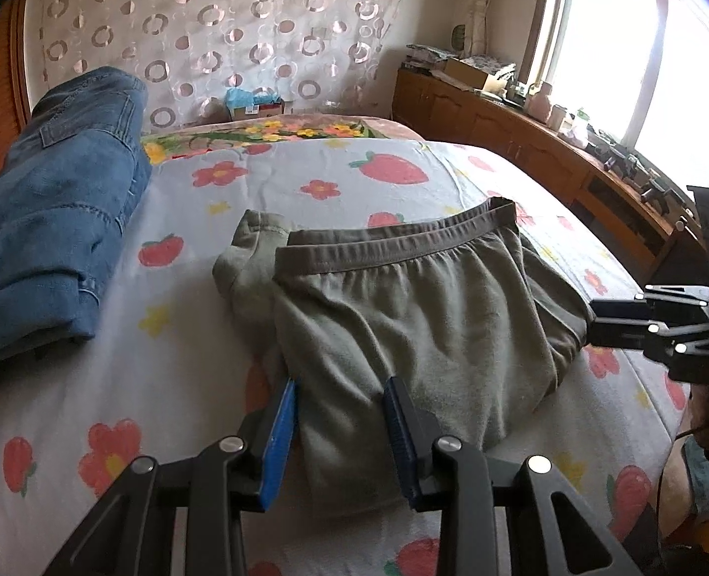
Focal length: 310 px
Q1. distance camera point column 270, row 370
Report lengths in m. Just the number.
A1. 0.130

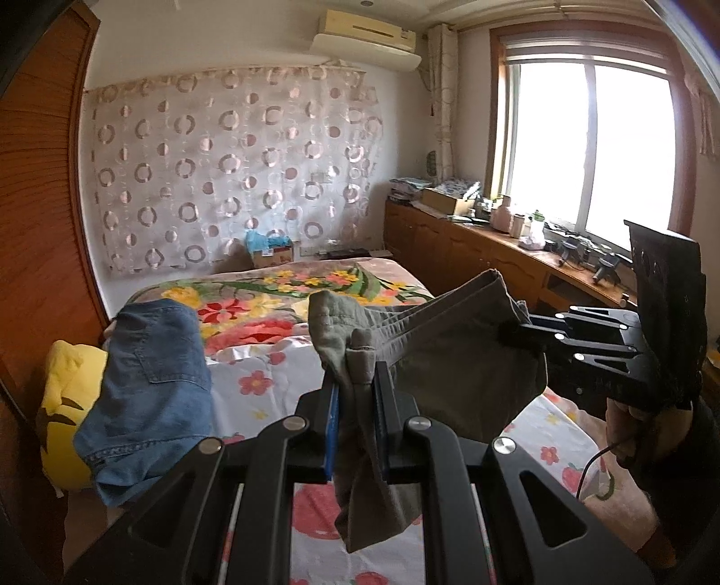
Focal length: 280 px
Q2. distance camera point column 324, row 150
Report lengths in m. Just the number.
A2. 1.841

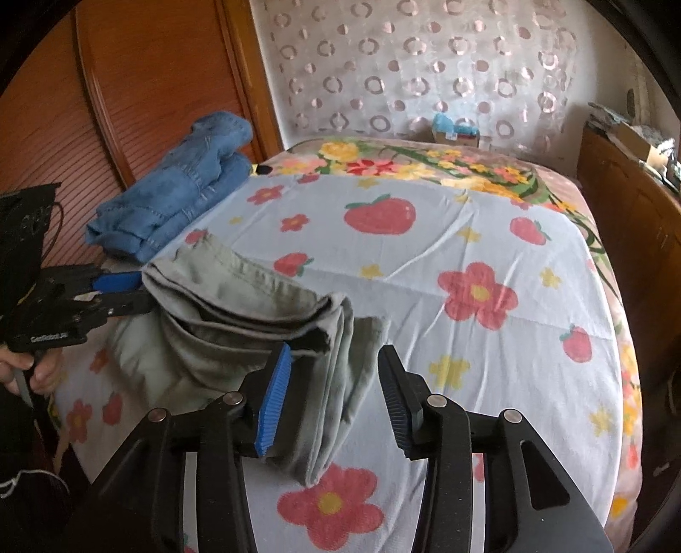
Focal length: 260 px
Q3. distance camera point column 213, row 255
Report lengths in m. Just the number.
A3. 0.248

